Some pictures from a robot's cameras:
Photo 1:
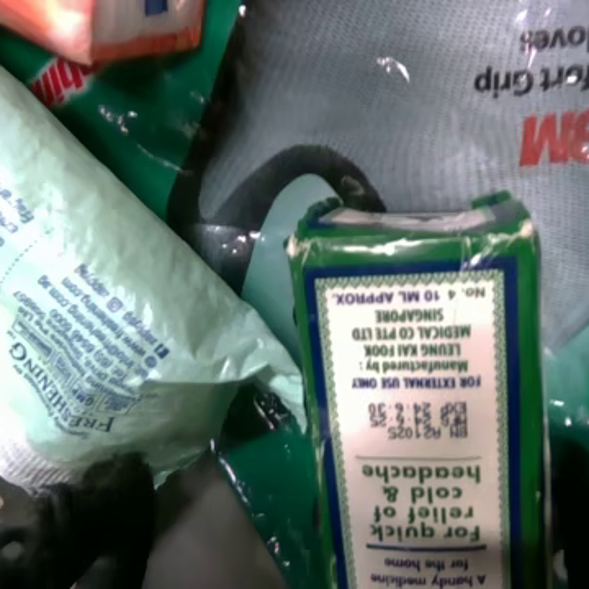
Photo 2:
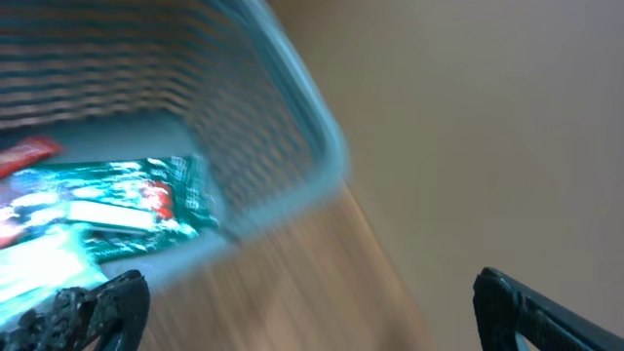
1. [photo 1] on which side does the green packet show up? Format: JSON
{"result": "right"}
